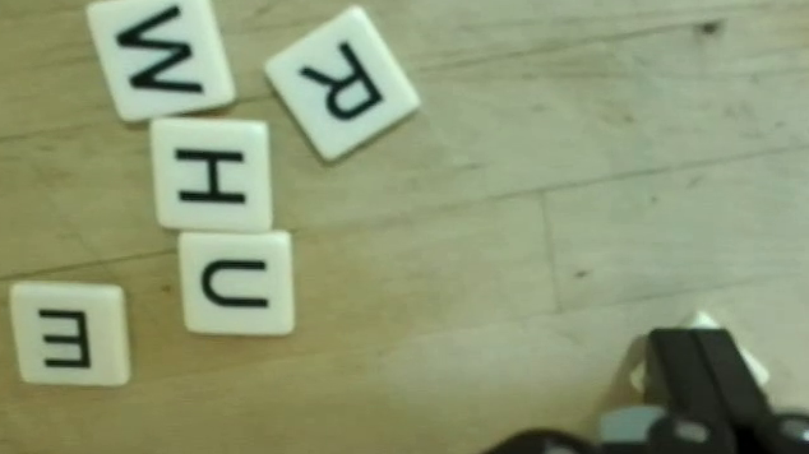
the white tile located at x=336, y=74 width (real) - 1.9 cm.
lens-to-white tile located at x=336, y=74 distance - 15.0 cm.
